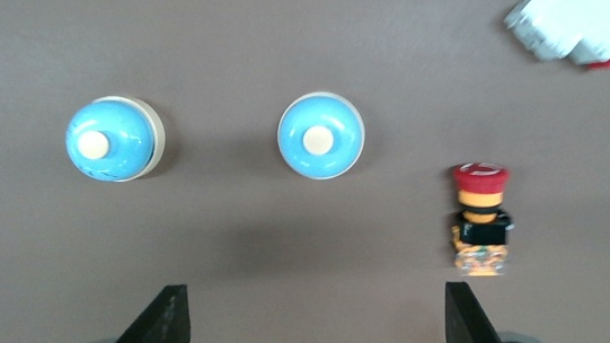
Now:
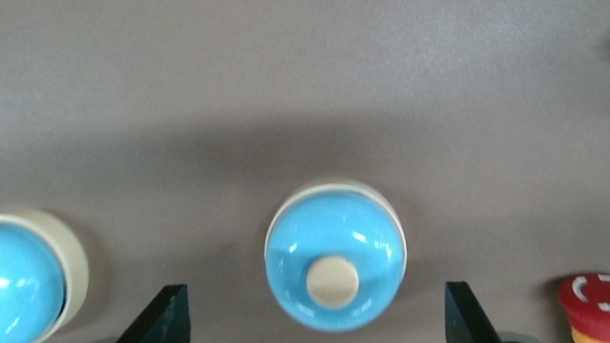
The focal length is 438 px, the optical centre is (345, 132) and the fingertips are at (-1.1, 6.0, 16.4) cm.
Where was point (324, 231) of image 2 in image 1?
[316, 115]
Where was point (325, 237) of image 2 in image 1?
[316, 118]
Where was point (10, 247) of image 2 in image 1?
[127, 115]
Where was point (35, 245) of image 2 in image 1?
[140, 116]
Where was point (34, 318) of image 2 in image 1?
[134, 161]
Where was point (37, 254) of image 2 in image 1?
[141, 122]
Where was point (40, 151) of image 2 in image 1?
[142, 61]
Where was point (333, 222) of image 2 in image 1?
[322, 111]
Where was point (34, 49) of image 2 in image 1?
out of view
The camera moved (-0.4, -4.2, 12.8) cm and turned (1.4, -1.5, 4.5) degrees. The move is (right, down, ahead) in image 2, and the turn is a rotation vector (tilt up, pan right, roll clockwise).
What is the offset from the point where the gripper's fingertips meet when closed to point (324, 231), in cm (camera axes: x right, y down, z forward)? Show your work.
Same point in image 1: (316, 115)
Lens distortion: small
Without the rotation = (316, 115) rotated by (-1.4, 1.5, -4.5) degrees = (327, 128)
Shift in y = 128 - 231 = -103 px
Pixels from centre = 128 - 132 = -4 px
Depth = (focal length · move down - pixels from centre · move ahead) / shift = (438 · (-4.2) - (-4) · 12.8) / (-103) = (-1839.6 - (-51.2)) / (-103) = -1788.4 / (-103) = 17.4 cm
Right of the camera = (x - centre x) · depth / focal length = (324 - 345) · 17.4 / 438 = -0.8 cm
Down from the camera = (y - centre y) · depth / focal length = (231 - 132) · 17.4 / 438 = 3.9 cm
Offset = (right, down, depth) - fingertips = (-0.8, 3.9, 17.4) - (-1.1, 6.0, 16.4) = (0.3, -2.1, 1.0) cm
Between the fingers? no
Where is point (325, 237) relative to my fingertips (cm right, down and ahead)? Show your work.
Same point in image 1: (316, 118)
Lens distortion: small
Without the rotation = (316, 118) rotated by (-1.4, 1.5, -4.5) degrees = (327, 131)
Shift in y = 131 - 237 = -106 px
Pixels from centre = 131 - 132 = -1 px
Depth = (focal length · move down - pixels from centre · move ahead) / shift = (438 · (-4.2) - (-1) · 12.8) / (-106) = (-1839.6 - (-12.8)) / (-106) = -1826.8 / (-106) = 17.2 cm
Right of the camera = (x - centre x) · depth / focal length = (325 - 345) · 17.2 / 438 = -0.8 cm
Down from the camera = (y - centre y) · depth / focal length = (237 - 132) · 17.2 / 438 = 4.1 cm
Offset = (right, down, depth) - fingertips = (-0.8, 4.1, 17.2) - (-1.1, 6.0, 16.4) = (0.3, -1.9, 0.8) cm
Between the fingers? maybe
